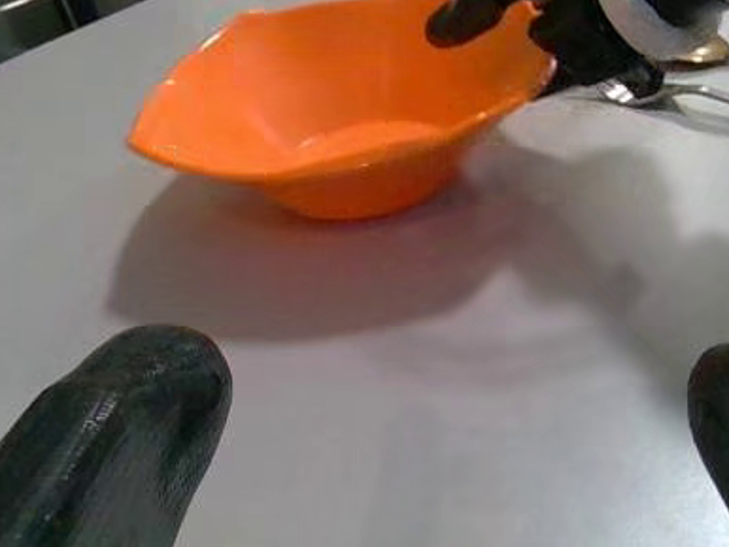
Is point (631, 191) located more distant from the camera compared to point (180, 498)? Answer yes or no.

Yes

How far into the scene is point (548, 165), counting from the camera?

Estimated at 32.9 cm.

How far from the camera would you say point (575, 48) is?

28.5 cm, roughly.

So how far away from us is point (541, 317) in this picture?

Looks like 25.6 cm.

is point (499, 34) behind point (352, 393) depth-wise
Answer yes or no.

Yes

